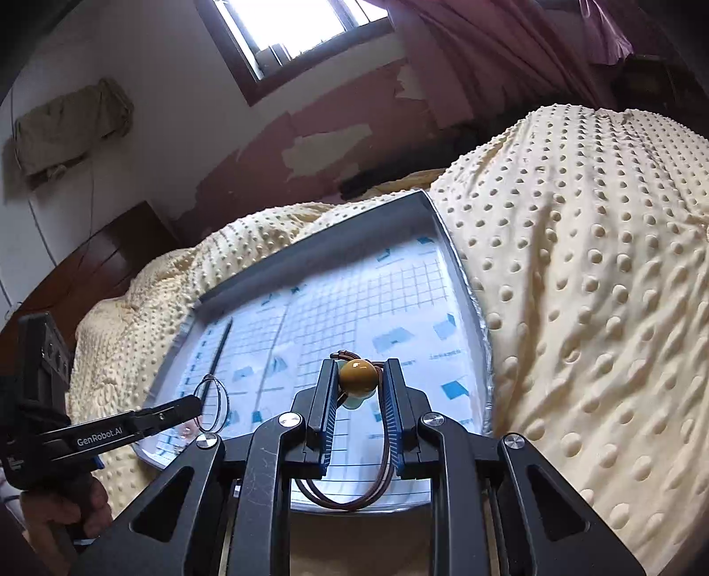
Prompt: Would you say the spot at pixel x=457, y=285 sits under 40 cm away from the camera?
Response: yes

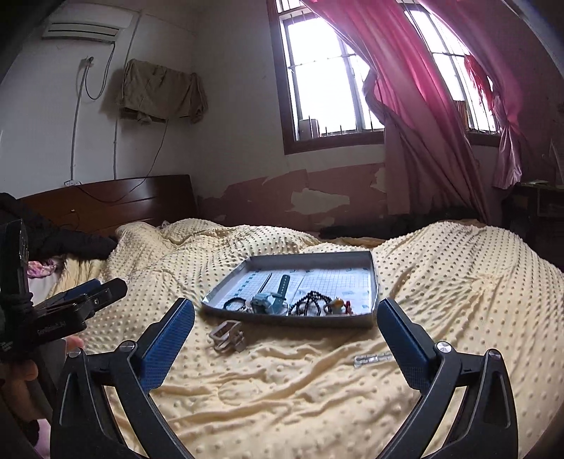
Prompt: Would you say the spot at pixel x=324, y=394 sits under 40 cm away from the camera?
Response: yes

